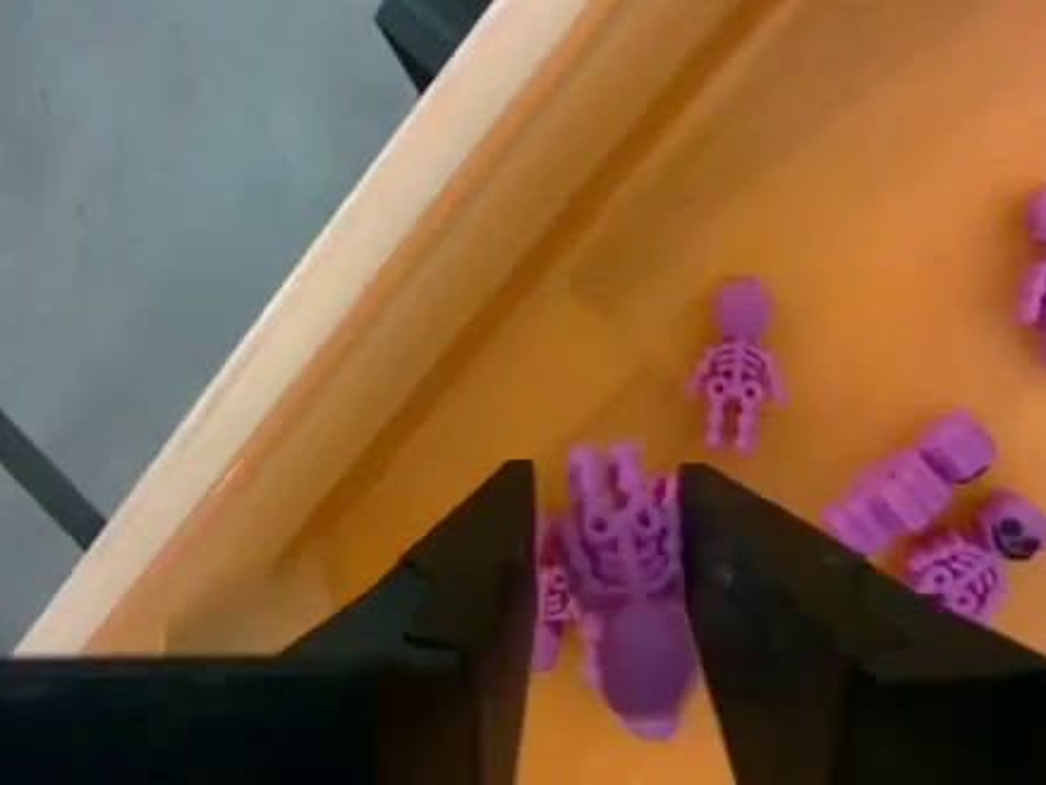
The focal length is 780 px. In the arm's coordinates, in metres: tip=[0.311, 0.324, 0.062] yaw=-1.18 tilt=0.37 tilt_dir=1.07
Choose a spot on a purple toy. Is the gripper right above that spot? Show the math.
Purple toy: at (736, 376)
Spot straight below the gripper: (653, 433)
Error right in the image: about 0.017 m
Error up in the image: about 0.013 m
Image right, in the arm's axes = (cos(yaw), sin(yaw)) = (cos(-1.18), sin(-1.18)) = (0.381, -0.925)
Image up, in the arm's axes = (-sin(yaw), cos(yaw)) = (0.925, 0.381)
Move = error right * image right + error up * image up = 0.017 * (0.381, -0.925) + 0.013 * (0.925, 0.381) = (0.019, -0.011) m
New position = tip + move = (0.311, 0.324) + (0.019, -0.011) = (0.330, 0.313) m
Distance to move = sqrt(0.019^2 + (-0.011)^2) = 0.022 m
Lined up (within 0.02 m)? 0.022 >= 0.02, so no
